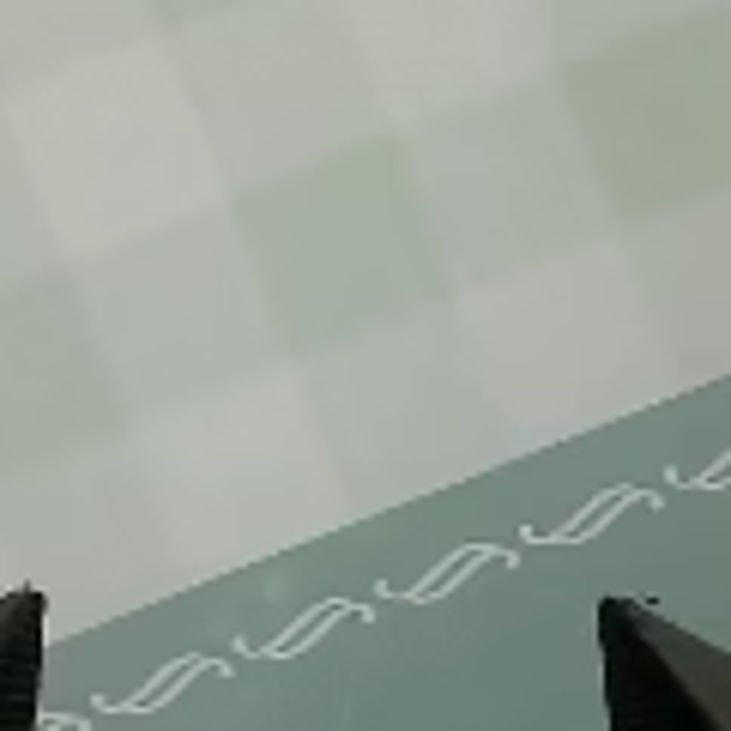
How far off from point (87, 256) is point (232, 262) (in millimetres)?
32

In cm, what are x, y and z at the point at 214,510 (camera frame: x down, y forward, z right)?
(3.2, 32.2, -3.4)

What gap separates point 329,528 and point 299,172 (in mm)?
79

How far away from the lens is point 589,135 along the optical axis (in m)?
0.32

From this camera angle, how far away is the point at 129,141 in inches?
12.54

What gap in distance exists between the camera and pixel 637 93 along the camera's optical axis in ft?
1.05

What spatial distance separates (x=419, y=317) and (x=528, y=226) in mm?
31

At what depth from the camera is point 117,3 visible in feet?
1.04

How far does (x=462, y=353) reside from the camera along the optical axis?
32.2 cm

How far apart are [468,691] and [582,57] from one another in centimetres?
14.3

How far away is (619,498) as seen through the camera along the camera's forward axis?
32.4 centimetres

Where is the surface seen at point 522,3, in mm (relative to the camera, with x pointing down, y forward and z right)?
(-79, 319, 34)

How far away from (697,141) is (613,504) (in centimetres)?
8.2

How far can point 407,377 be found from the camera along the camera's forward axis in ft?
1.06

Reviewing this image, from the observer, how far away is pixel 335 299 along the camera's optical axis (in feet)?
1.05

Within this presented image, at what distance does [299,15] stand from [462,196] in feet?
0.17

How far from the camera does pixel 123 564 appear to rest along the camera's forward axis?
0.32m

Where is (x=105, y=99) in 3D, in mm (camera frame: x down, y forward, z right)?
(-58, 318, -57)
